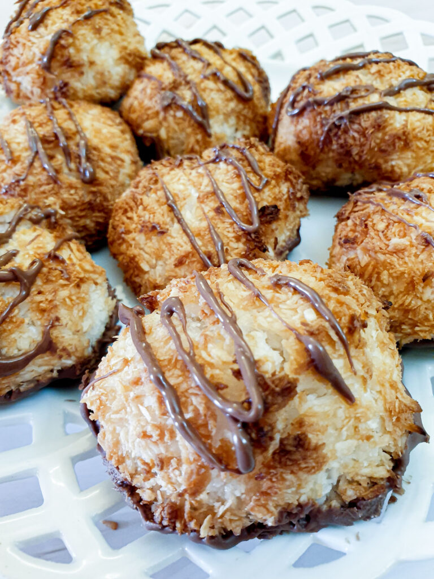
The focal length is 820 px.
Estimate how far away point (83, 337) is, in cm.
16.0
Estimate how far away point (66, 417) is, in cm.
16.0
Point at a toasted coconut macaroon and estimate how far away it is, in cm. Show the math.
Location: (255, 402)
Endpoints: (86, 416), (406, 390)
Size in pixels = √((406 − 86)² + (416 − 390)²) = 321 px
Real size ≈ 5.1 cm
Distance = focal length × real size / size in pixels = 820 × 5.1 / 321 = 13.0 cm
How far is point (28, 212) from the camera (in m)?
0.166
